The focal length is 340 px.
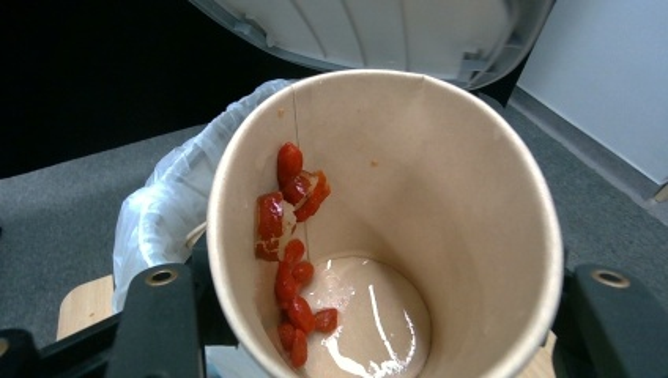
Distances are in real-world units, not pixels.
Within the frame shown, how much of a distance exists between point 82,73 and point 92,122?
19.3 centimetres

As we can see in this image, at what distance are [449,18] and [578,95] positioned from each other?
5.060ft

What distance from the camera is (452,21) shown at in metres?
0.18

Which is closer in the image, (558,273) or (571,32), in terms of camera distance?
(558,273)

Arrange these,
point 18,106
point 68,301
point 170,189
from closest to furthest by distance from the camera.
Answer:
point 170,189
point 68,301
point 18,106

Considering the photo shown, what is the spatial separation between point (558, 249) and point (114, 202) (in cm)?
150.7

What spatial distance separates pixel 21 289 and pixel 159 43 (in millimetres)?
889

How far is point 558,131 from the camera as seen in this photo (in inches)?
58.61

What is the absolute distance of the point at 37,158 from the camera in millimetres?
1251

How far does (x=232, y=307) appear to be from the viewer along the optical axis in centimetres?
6.3

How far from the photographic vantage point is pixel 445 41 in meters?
0.19

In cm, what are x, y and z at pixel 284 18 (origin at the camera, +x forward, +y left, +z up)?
(23.0, 3.3, 11.5)

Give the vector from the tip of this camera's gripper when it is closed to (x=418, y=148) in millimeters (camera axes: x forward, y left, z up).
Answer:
(3, -20, 20)

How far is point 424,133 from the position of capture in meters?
0.11

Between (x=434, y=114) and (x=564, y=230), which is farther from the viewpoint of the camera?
(x=564, y=230)

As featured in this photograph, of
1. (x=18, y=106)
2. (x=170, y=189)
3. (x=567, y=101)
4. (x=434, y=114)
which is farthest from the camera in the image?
(x=567, y=101)

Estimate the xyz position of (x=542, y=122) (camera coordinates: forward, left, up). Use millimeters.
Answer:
(1547, -954, 303)

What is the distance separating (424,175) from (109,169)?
161.0cm

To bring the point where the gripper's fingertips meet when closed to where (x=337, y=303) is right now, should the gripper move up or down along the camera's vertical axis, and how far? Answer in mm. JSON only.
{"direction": "down", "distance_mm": 44}

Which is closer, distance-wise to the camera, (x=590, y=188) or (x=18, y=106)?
(x=18, y=106)

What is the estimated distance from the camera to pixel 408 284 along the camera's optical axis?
165 mm

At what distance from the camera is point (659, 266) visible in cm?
108.6

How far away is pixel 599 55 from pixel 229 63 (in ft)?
4.45

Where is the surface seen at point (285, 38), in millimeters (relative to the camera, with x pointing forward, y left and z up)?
(253, 35, 111)

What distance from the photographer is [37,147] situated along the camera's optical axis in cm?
121.9

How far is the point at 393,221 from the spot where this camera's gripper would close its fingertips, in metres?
0.05

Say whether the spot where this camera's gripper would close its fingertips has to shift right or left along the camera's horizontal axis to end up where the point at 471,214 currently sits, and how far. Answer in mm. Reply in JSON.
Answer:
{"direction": "right", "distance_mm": 32}
